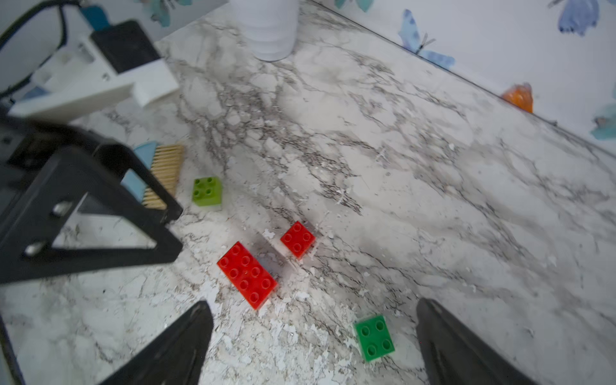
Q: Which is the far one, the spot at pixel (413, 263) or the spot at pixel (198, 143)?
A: The spot at pixel (198, 143).
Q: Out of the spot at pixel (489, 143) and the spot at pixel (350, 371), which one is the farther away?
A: The spot at pixel (489, 143).
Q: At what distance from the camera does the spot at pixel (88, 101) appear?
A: 136 millimeters.
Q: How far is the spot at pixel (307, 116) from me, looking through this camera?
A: 370 millimeters.
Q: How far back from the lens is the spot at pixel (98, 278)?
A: 264 millimeters.
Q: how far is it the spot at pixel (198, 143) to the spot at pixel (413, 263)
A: 355 millimeters.
